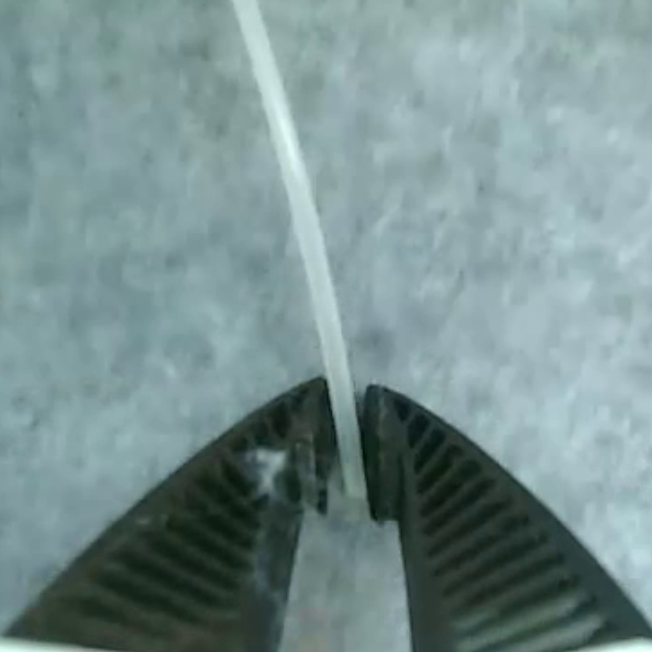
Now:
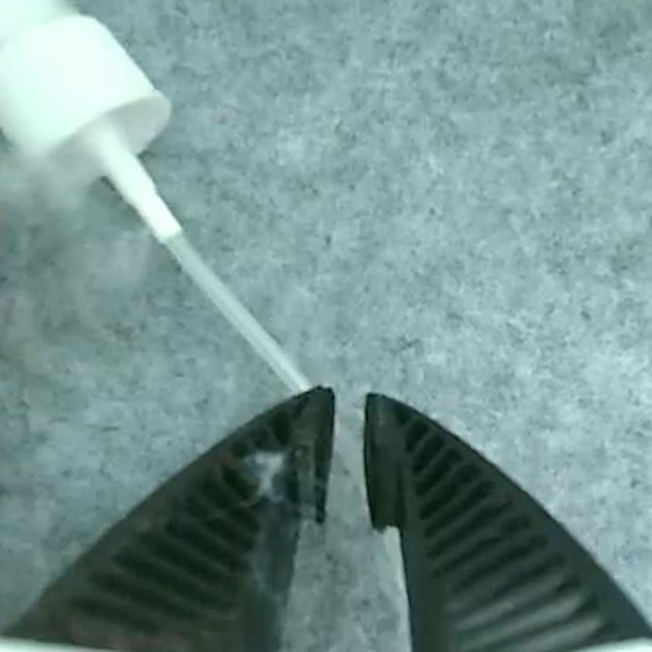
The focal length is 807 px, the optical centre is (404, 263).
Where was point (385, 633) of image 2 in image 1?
[197, 373]
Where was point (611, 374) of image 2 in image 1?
[448, 63]
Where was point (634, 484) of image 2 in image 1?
[482, 190]
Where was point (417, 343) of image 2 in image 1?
[201, 47]
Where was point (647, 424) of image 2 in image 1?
[496, 120]
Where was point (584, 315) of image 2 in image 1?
out of view
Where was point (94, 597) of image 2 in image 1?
on the gripper
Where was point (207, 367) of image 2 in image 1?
out of view
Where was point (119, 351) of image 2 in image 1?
out of view
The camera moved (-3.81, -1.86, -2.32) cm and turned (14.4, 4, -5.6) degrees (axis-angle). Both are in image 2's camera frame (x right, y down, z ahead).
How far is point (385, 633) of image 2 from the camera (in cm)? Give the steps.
In image 1: (197, 373)
Lens distortion: small
Without the rotation = (197, 373) rotated by (-14.4, -4, 5.6) degrees = (98, 570)
Shift in x = 98 - 385 = -287 px
Pixels from centre = 98 - 404 = -306 px
Depth = (focal length * move right - pixels from centre * move ahead) / shift = (807 * (-3.81) - (-306) * (-2.32)) / (-287) = (-3074.67 - 709.92) / (-287) = -3784.59 / (-287) = 13.2 cm
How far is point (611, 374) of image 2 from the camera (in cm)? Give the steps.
In image 1: (448, 63)
Lens distortion: small
Without the rotation = (448, 63) rotated by (-14.4, -4, 5.6) degrees = (400, 272)
Shift in x = 400 - 611 = -211 px
Pixels from centre = 400 - 404 = -4 px
Depth = (focal length * move right - pixels from centre * move ahead) / shift = (807 * (-3.81) - (-4) * (-2.32)) / (-211) = (-3074.67 - 9.28) / (-211) = -3083.95 / (-211) = 14.6 cm
